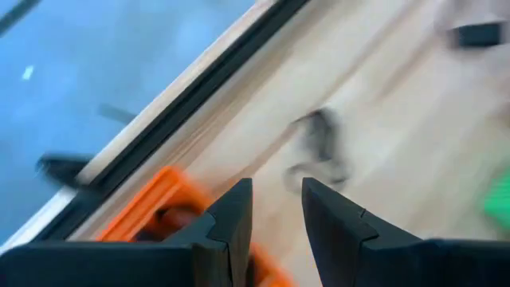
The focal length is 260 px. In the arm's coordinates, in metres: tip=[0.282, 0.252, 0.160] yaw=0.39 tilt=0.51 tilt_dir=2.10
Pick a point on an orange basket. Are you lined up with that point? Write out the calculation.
Orange basket: pixel (170, 191)
Going straight down, the gripper lands at: (279, 188)
Gap right in the image ≈ -0.109 m
Gap up in the image ≈ -0.003 m
Image right, in the arm's axes = (cos(yaw), sin(yaw)) = (cos(0.39), sin(0.39)) = (0.925, 0.380)
Image up, in the arm's axes = (-sin(yaw), cos(yaw)) = (-0.380, 0.925)
Move = gap right × image right + gap up × image up = -0.109 × (0.925, 0.380) + (-0.003) × (-0.380, 0.925) = (-0.100, -0.044) m
Goal = tip + move = (0.282, 0.252) + (-0.100, -0.044) = (0.182, 0.208) m
Distance to move = √((-0.100)² + (-0.044)²) = 0.109 m
Lined up (within 0.02 m)? 0.109 ≥ 0.02, so no
